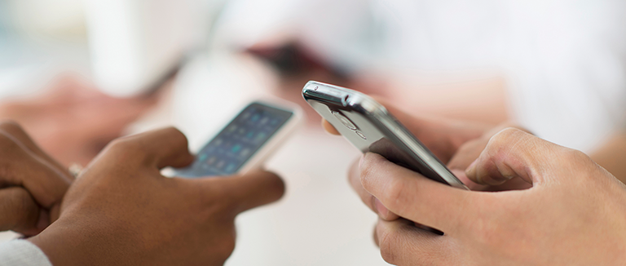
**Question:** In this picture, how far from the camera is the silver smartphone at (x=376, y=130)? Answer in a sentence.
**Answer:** I'd estimate 23.6 cm.

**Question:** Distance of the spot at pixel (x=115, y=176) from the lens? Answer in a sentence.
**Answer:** The spot at pixel (x=115, y=176) sits about 30.0 cm away.

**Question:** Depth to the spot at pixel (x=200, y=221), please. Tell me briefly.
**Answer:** Approximately 32.0 cm.

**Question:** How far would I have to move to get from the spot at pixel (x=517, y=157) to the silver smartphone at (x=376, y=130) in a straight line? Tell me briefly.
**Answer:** Best guess: 7.9 cm.

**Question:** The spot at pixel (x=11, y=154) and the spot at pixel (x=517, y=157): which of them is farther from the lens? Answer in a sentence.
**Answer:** The more distant is the spot at pixel (x=11, y=154).

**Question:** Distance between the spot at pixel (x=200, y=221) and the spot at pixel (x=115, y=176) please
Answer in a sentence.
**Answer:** That's roughly 6.1 cm.

